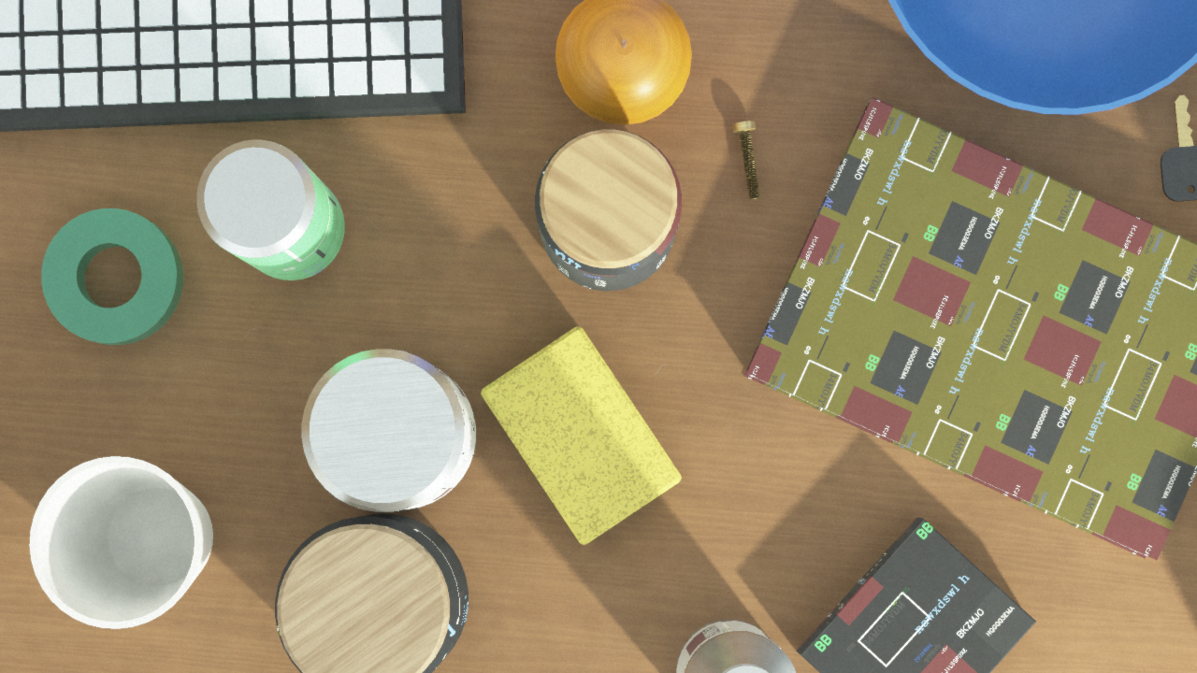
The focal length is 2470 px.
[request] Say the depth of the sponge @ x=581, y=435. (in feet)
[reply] 3.9 ft
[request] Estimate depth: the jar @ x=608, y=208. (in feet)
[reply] 3.6 ft
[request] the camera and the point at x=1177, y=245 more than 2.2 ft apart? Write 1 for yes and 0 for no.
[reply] 1
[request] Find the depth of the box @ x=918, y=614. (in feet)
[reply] 3.9 ft
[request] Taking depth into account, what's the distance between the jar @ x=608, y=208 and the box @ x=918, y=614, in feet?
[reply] 0.8 ft
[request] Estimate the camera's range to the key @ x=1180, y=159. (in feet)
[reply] 4.0 ft
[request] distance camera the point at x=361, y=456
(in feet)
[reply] 3.7 ft
